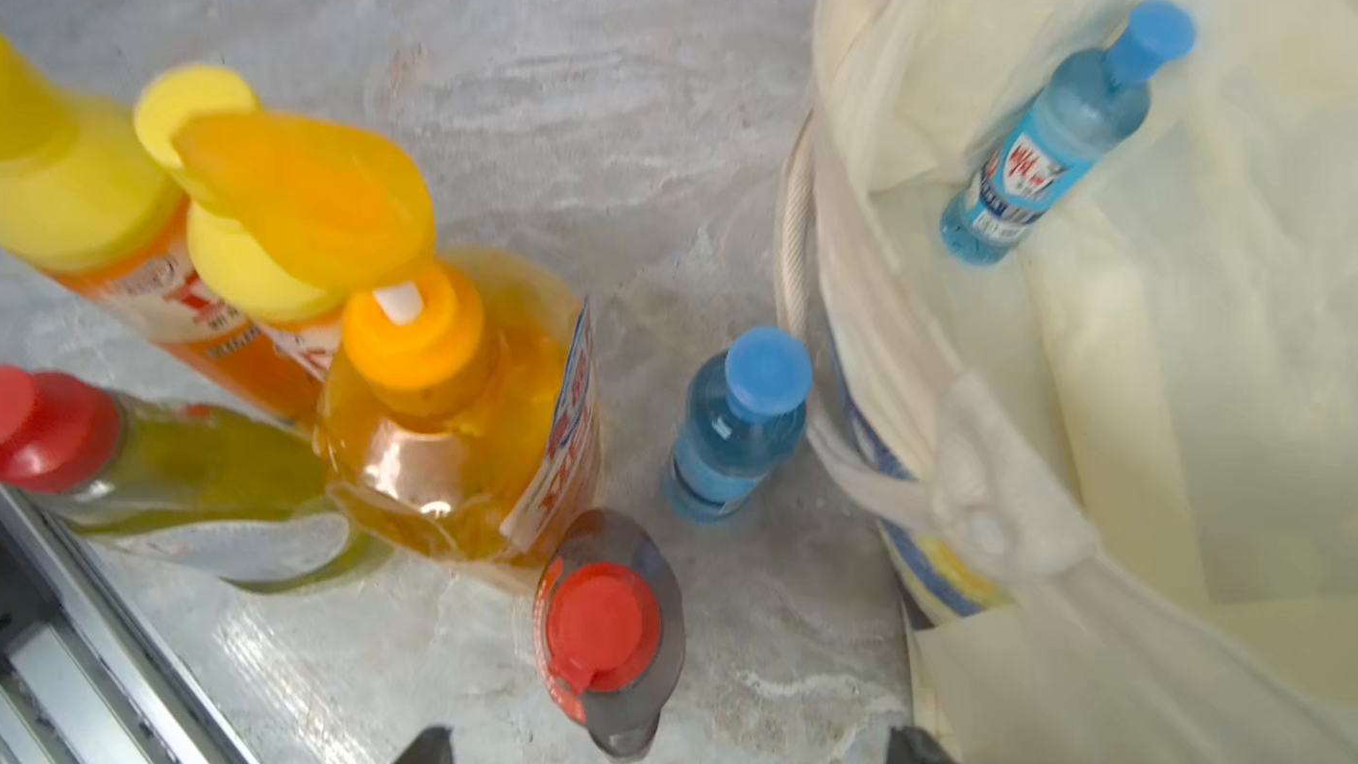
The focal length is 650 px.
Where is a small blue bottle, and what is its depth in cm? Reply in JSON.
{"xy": [1065, 135], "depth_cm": 33.7}
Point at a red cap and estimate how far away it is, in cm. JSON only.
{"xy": [606, 627], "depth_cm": 16.1}
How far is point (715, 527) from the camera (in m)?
0.379
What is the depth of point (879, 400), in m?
0.172
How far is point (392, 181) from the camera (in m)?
0.128
